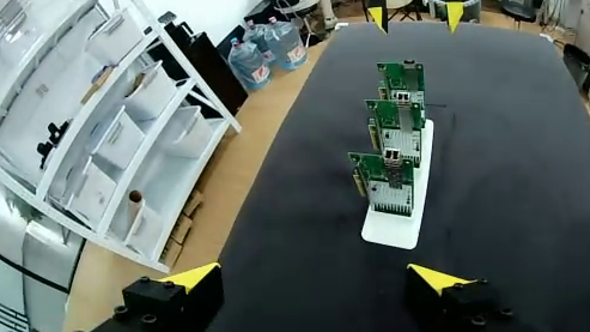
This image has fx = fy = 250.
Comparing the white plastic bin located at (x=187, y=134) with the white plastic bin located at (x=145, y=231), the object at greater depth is the white plastic bin located at (x=187, y=134).
